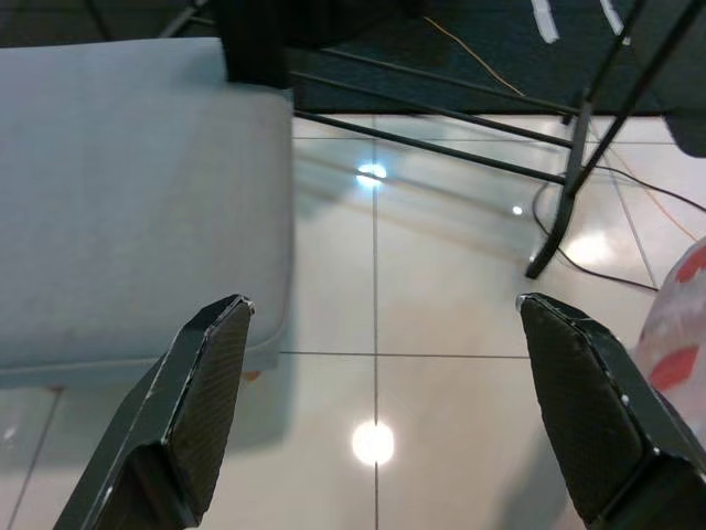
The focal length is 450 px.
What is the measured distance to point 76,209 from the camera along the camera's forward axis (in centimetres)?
51.4

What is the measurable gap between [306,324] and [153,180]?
431 millimetres

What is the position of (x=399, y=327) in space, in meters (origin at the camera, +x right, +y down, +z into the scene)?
(0.086, 0.127, 0.892)

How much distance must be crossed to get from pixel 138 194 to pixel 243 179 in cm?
12.4

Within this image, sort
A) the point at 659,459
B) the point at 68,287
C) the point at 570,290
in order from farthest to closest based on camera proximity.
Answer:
the point at 570,290
the point at 68,287
the point at 659,459

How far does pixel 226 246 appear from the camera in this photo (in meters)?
0.502

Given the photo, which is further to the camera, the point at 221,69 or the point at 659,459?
the point at 221,69

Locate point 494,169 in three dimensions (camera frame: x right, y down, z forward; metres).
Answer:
(0.338, -0.229, 1.094)

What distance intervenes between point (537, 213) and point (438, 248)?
252 millimetres

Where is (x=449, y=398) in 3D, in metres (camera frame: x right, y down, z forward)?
(0.172, 0.249, 0.829)

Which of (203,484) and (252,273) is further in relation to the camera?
(252,273)

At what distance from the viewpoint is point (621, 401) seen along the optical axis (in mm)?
73

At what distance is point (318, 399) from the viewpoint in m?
0.814

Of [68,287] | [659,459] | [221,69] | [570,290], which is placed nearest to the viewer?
[659,459]

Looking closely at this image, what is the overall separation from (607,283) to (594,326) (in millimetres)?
968

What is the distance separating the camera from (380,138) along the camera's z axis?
114.7cm

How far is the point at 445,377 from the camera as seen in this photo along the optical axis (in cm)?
84.8

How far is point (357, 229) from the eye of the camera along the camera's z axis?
1001 mm

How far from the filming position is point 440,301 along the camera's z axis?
91.9cm

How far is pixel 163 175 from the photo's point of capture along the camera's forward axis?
0.554 metres

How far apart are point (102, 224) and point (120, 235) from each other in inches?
1.17

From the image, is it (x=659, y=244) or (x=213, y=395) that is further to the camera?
(x=659, y=244)

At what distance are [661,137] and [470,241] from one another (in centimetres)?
61.2
